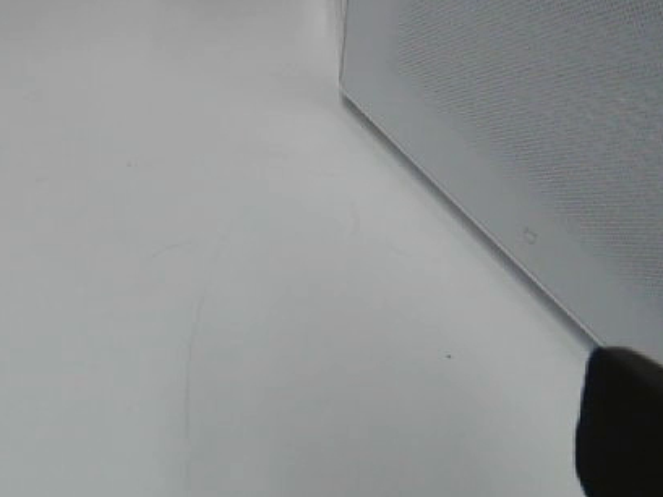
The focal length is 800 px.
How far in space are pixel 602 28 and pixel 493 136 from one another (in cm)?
10.0

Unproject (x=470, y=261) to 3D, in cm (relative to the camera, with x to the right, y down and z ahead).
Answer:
(8.1, 0.8, 47.7)

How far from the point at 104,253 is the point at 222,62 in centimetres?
20.1

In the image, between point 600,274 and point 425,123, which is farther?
point 425,123

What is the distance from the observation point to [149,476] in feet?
1.237

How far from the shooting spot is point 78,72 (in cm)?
58.6

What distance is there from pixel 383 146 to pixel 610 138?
198mm

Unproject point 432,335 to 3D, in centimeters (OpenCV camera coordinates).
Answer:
(5.4, 4.8, 44.0)

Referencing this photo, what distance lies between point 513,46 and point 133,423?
26.3 centimetres

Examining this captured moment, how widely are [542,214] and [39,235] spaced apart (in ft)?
0.955

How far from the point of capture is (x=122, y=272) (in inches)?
18.10

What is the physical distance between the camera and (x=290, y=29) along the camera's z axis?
0.630 m

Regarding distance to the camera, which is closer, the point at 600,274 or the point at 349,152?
the point at 600,274

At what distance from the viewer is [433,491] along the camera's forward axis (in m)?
0.381

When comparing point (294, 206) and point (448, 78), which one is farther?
point (294, 206)

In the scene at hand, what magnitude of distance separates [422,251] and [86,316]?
19.8 centimetres

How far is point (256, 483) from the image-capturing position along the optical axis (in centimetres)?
37.8

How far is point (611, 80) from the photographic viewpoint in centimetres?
35.3

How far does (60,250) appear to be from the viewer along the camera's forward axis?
469 millimetres

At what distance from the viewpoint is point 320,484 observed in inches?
14.94

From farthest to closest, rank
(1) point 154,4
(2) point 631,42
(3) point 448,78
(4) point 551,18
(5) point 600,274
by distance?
(1) point 154,4 → (3) point 448,78 → (5) point 600,274 → (4) point 551,18 → (2) point 631,42

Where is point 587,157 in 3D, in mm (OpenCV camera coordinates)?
(118, -42, 383)

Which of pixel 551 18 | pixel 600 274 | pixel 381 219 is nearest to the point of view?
pixel 551 18
